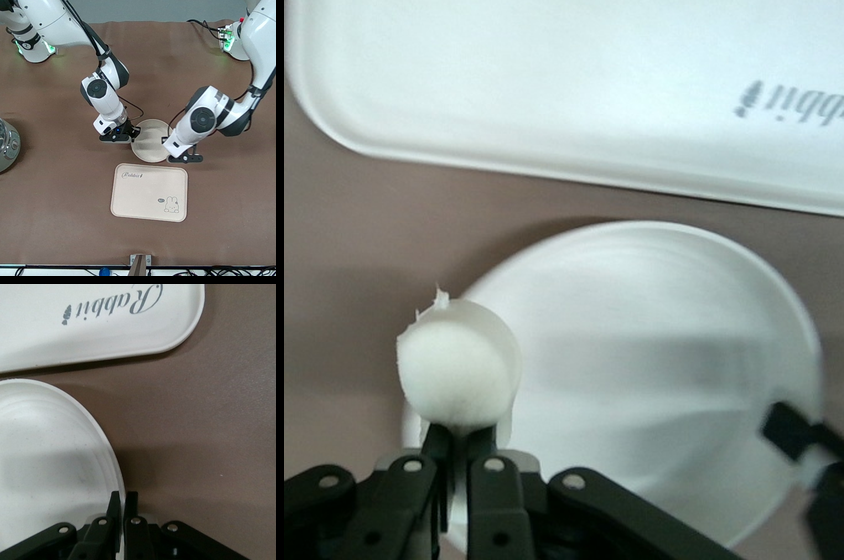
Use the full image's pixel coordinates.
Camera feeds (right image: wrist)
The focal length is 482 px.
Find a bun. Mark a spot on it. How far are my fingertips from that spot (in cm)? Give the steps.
Where the fingertips would meet: pixel (464, 449), depth ≈ 16.4 cm
Bun: pixel (459, 363), depth ≈ 13.4 cm
Ahead = object depth - fingertip depth = 13.4 - 16.4 = -3.0 cm
Right of the fingertips ≈ 0.0 cm
Down from the fingertips ≈ -3.6 cm
Total distance = √(ahead² + right² + down²) = √((-3.0)² + 0.0² + (-3.6)²) = 4.7 cm
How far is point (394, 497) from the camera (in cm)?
10.4
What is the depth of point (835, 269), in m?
0.243
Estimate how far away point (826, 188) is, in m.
0.225
